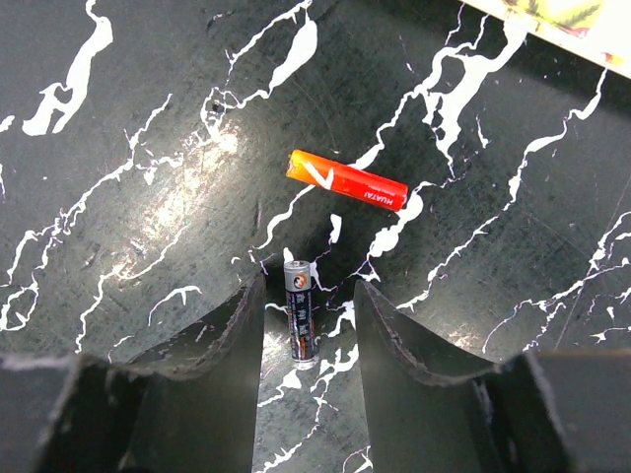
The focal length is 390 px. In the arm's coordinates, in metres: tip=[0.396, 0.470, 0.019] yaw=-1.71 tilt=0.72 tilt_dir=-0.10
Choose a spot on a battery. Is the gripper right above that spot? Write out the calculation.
Battery: pixel (297, 270)
Going straight down, the gripper lands at: (314, 290)
Error right in the image ≈ -0.005 m
Error up in the image ≈ 0.010 m
Image right, in the arm's axes = (cos(yaw), sin(yaw)) = (cos(-1.71), sin(-1.71)) = (-0.139, -0.990)
Image up, in the arm's axes = (-sin(yaw), cos(yaw)) = (0.990, -0.139)
Move = error right × image right + error up × image up = -0.005 × (-0.139, -0.990) + 0.010 × (0.990, -0.139) = (0.011, 0.004) m
Target = tip + move = (0.396, 0.470) + (0.011, 0.004) = (0.407, 0.474) m
Length of the move = √(0.011² + 0.004²) = 0.012 m
Lined up (within 0.02 m)? 0.012 < 0.02, so yes
